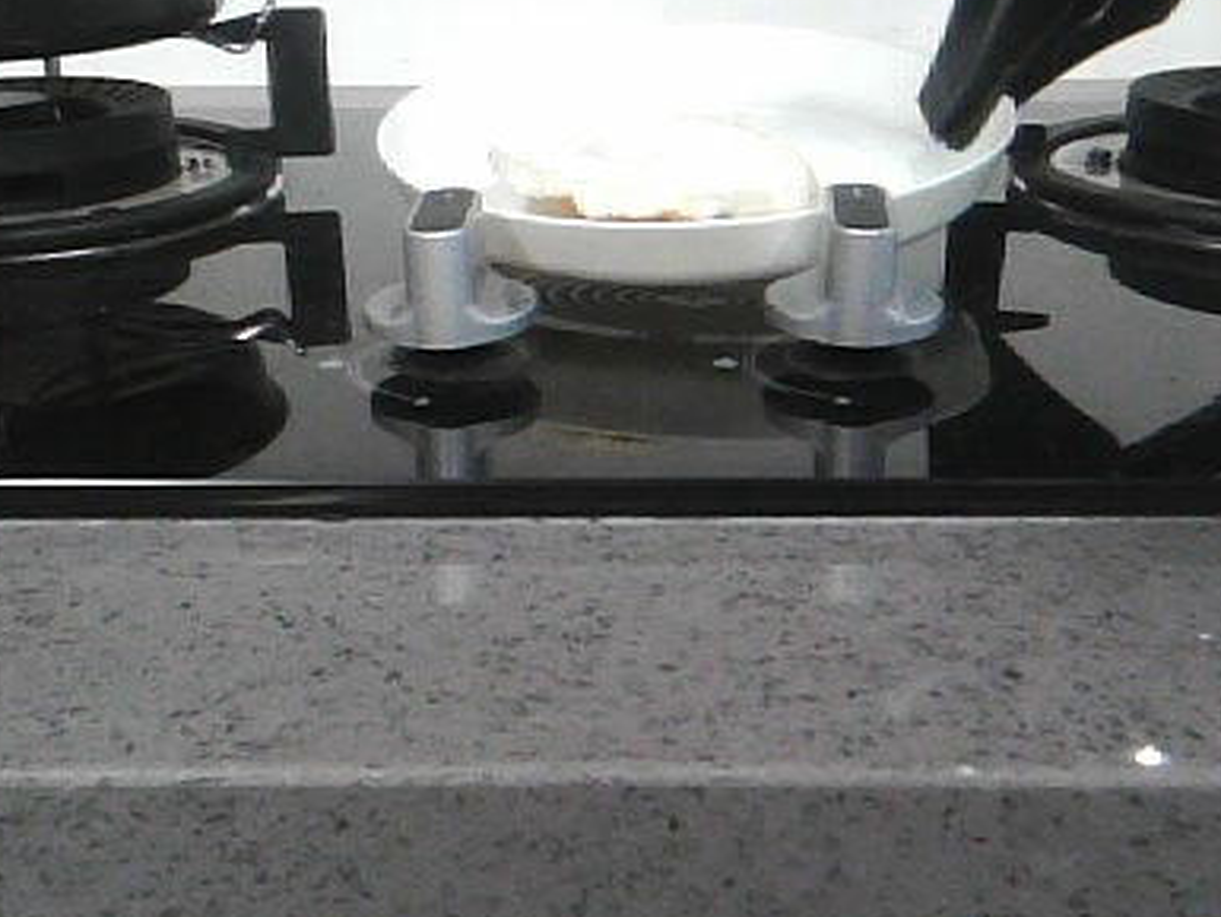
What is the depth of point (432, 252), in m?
0.341
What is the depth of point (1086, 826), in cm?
23.4
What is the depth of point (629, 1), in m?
0.771
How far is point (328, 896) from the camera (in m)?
0.240
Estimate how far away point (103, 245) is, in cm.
46.2
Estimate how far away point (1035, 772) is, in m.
0.232
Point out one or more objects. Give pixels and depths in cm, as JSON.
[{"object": "wire pan reducer ring", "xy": [229, 39], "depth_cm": 78.9}]
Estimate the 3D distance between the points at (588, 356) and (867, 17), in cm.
43.9
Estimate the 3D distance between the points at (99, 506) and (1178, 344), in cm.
66.4
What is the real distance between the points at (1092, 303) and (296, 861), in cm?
67.9
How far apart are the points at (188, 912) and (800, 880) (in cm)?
9.5
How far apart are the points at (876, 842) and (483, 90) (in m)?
0.342
